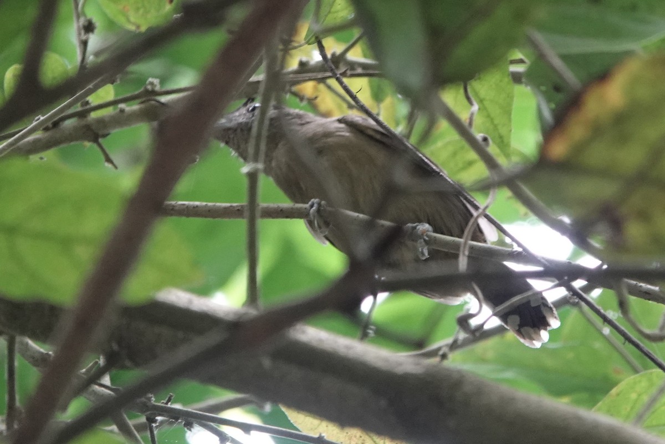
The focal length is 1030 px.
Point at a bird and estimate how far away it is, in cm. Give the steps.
Location: (368, 189)
Opposite edges: (243, 104), (559, 322)
Apparent size = √((559 - 243)² + (322 - 104)²) = 384 px
Actual size ≈ 14.0 cm
Distance from the camera = focal length · actual size / apparent size = 1030 · 14.0 / 384 = 37.6 cm
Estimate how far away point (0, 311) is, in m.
0.221
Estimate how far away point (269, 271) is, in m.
0.420
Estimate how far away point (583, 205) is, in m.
0.181
